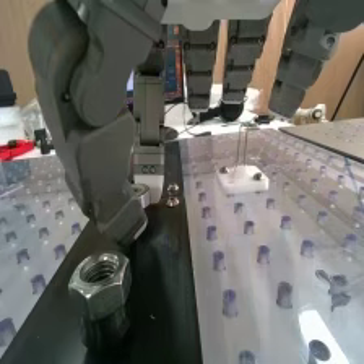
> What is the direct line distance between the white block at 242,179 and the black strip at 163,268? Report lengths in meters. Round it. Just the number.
0.11
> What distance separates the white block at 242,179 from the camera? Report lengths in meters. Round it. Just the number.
0.19
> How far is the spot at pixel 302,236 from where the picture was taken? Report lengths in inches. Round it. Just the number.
5
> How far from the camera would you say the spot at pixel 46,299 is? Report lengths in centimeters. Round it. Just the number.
10
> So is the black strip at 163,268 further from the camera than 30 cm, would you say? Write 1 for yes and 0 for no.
0
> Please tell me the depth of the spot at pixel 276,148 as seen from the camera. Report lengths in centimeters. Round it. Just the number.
29
